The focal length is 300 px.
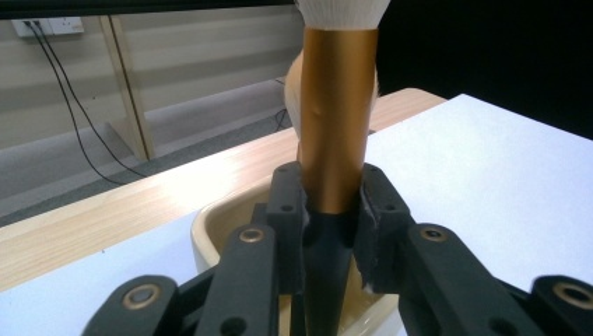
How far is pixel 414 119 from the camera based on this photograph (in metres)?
0.462

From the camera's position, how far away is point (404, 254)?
71mm

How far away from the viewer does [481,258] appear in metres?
0.257

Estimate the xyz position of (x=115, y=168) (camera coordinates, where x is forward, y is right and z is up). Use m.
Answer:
(1.301, -0.783, -0.003)

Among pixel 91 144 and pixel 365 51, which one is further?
pixel 91 144

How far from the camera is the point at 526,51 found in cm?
80.7

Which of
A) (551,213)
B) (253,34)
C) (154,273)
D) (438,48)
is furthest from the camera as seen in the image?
(253,34)

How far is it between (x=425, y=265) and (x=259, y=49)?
1.634 m

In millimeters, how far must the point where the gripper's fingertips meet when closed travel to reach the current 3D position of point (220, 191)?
238

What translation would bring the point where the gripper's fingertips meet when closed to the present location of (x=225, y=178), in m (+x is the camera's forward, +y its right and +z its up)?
(0.237, -0.092, -0.005)

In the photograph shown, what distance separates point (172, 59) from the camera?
1.267m

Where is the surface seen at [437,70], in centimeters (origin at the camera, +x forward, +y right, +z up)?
(106.8, 49.5, 34.4)

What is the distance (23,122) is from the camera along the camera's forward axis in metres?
1.002

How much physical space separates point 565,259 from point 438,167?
0.144 metres

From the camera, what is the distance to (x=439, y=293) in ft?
0.176

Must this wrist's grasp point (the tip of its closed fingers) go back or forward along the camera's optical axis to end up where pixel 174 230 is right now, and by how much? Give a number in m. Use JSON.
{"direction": "forward", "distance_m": 0.145}

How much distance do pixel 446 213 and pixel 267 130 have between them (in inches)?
58.69

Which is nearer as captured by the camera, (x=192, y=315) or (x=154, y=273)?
(x=192, y=315)

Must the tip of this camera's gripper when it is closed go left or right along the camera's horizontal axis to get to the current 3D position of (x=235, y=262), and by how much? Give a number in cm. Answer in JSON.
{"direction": "left", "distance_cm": 2.2}

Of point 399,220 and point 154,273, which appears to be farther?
point 154,273

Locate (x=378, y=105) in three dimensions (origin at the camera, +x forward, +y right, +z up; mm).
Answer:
(541, 145, 111)

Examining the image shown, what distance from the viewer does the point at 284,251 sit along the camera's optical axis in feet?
0.250

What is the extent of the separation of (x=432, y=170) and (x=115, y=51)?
1.188 meters

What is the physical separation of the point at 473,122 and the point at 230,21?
1216 millimetres

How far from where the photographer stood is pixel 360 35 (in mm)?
73

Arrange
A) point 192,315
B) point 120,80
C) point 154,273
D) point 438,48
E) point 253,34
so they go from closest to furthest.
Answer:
point 192,315, point 154,273, point 438,48, point 120,80, point 253,34

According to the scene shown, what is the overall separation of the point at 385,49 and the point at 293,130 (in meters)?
0.995
